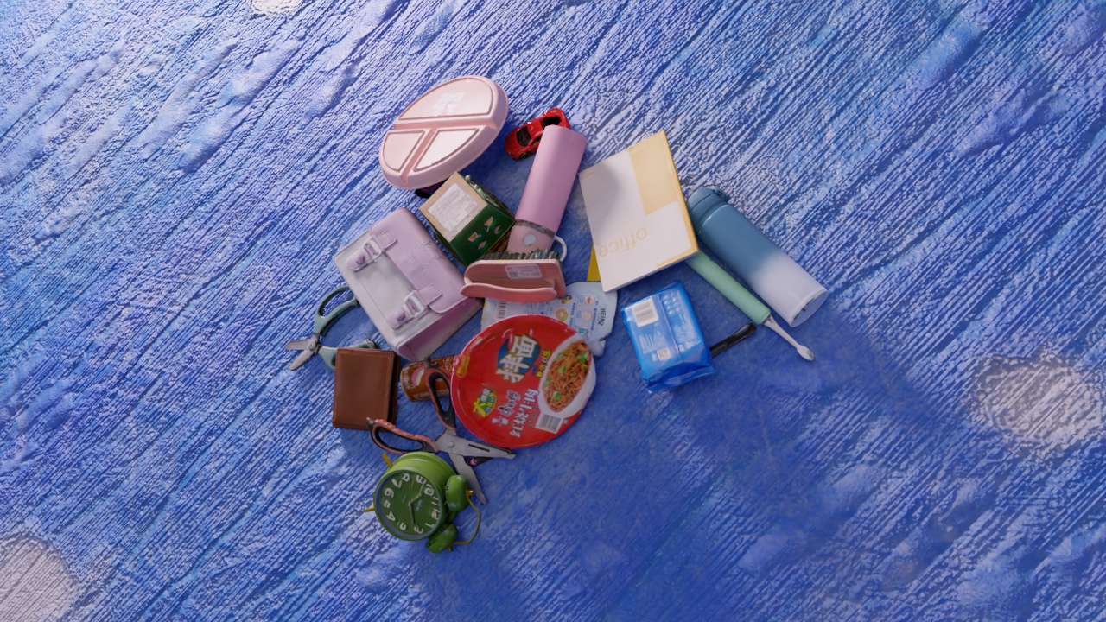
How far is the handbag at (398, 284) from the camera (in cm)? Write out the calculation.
Edge pixels: (365, 231), (446, 340)
True size across the view ≈ 20.1 cm
Size in pixels = √((446 − 365)² + (340 − 231)²) = 136 px
Focal length ≈ 790 px
Distance from the camera = focal length × true size ÷ size in pixels = 790 × 20.1 ÷ 136 = 116.8 cm
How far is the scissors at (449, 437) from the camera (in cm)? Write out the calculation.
Edge pixels: (429, 365), (509, 458)
True size across the view ≈ 17.0 cm
Size in pixels = √((509 − 429)² + (458 − 365)²) = 123 px
Distance from the camera = focal length × true size ÷ size in pixels = 790 × 17.0 ÷ 123 = 109.2 cm
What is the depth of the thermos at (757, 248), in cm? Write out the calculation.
Edge pixels: (688, 196), (814, 313)
True size across the view ≈ 22.5 cm
Size in pixels = √((814 − 688)² + (313 − 196)²) = 172 px
Distance from the camera = focal length × true size ÷ size in pixels = 790 × 22.5 ÷ 172 = 103.3 cm
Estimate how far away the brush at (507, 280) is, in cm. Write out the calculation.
Edge pixels: (464, 277), (564, 277)
True size across the view ≈ 13.9 cm
Size in pixels = 564 − 464 = 100 px
Distance from the camera = focal length × true size ÷ size in pixels = 790 × 13.9 ÷ 100 = 109.8 cm
